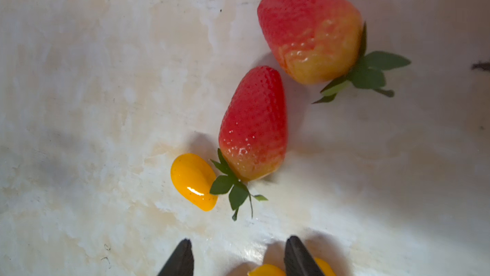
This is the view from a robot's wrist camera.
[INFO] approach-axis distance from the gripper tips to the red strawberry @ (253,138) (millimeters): 44
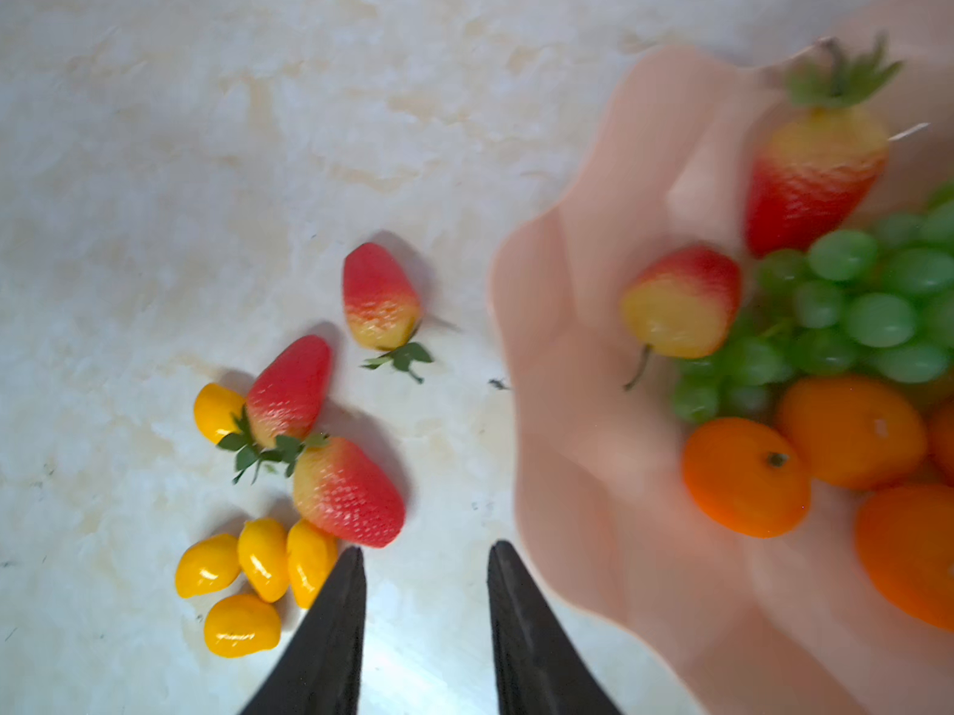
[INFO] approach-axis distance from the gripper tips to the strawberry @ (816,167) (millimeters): 105
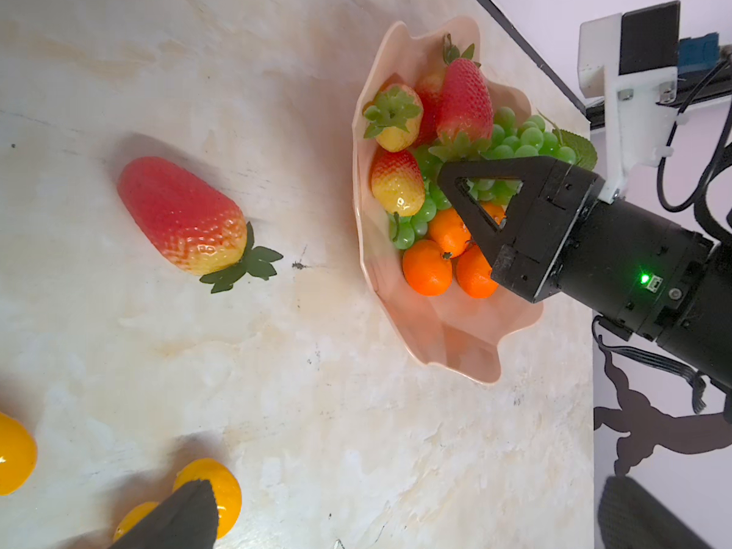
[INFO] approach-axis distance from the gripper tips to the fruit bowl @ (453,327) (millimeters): 220
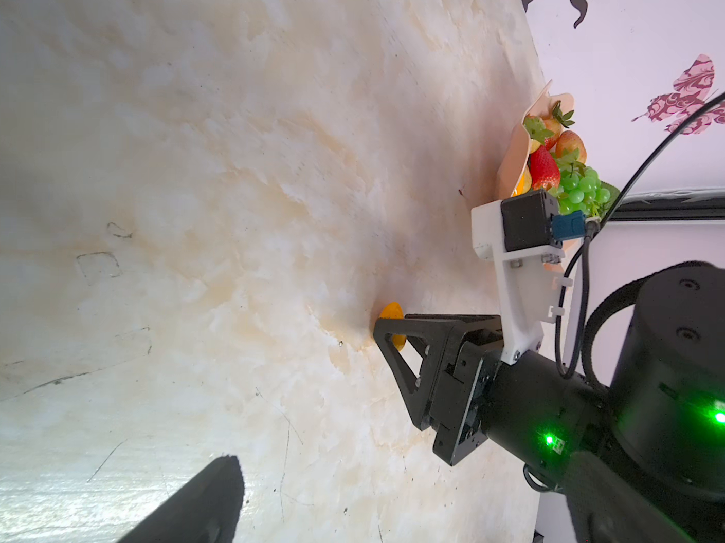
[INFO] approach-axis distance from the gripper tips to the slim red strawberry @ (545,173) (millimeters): 345
